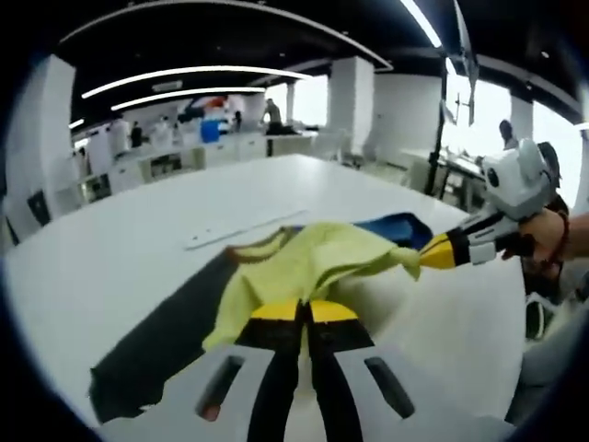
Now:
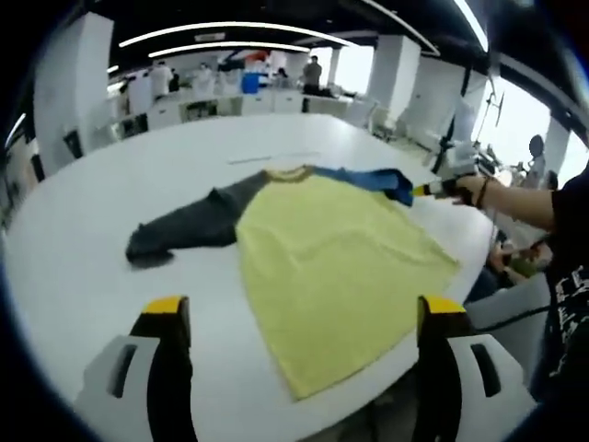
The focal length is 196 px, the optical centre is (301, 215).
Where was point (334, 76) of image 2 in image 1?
[292, 113]
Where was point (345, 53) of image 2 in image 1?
[300, 87]
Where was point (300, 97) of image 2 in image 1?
[263, 139]
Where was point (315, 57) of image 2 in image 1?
[270, 99]
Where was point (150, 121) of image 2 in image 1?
[112, 181]
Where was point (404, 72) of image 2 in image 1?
[362, 94]
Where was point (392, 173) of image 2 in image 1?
[402, 218]
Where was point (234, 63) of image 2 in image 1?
[193, 112]
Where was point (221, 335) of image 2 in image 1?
out of view
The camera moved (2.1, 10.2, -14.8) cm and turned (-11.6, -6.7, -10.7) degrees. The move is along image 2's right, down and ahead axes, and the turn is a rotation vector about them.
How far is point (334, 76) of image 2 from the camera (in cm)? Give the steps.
Match in image 1: (292, 113)
Lens distortion: too large to triangulate
Estimated depth ≈ 462.9 cm
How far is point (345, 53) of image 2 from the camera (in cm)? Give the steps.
Match in image 1: (300, 87)
Lens distortion: too large to triangulate
Estimated depth ≈ 409.1 cm
